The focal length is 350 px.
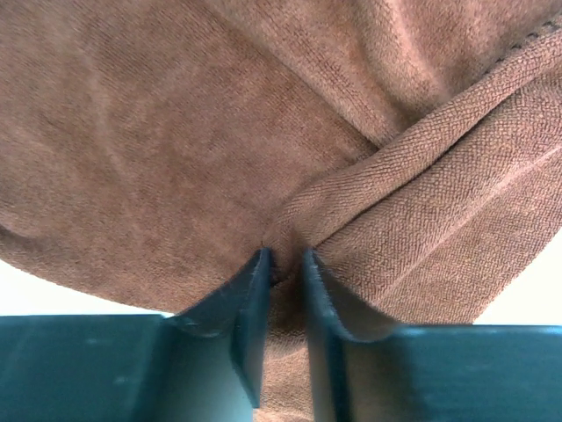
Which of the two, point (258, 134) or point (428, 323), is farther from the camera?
point (258, 134)

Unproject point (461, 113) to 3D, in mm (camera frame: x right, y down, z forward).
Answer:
(55, -33, 109)

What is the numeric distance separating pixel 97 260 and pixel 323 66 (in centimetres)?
13.3

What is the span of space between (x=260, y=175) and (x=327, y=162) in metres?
0.028

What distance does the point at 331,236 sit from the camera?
13.3cm

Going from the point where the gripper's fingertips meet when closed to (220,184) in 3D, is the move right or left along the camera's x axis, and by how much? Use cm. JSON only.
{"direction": "left", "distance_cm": 2.6}

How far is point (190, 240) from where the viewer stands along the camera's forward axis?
156 millimetres

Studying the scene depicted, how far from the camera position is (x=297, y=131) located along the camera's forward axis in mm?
133

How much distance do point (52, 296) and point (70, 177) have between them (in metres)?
0.070

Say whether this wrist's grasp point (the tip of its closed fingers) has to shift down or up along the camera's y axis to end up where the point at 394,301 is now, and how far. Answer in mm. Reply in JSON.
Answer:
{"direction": "down", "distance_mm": 22}

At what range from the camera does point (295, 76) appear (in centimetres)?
12.4

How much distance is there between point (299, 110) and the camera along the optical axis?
13.0 centimetres

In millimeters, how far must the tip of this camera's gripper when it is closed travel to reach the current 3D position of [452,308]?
86

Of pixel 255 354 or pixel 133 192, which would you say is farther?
pixel 133 192

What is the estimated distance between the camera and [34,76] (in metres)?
0.127

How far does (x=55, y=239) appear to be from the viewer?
0.158 metres

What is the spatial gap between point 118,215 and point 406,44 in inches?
5.27

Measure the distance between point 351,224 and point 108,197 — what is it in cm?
10.3

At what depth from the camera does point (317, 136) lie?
0.439 ft

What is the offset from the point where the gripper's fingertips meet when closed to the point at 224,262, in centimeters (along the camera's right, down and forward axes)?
(-2.8, 0.3, 1.1)

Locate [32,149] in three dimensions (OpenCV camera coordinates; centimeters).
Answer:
(-10.4, -2.7, 13.9)

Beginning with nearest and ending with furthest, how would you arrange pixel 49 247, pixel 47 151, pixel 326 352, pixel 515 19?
pixel 326 352
pixel 515 19
pixel 47 151
pixel 49 247

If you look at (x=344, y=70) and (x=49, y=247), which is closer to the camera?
(x=344, y=70)

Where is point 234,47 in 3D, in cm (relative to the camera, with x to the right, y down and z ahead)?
(-1.9, -5.9, 12.0)

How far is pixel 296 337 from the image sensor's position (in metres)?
0.142

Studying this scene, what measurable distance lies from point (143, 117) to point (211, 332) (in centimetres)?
10.0

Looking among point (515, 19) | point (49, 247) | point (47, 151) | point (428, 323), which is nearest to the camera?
point (428, 323)
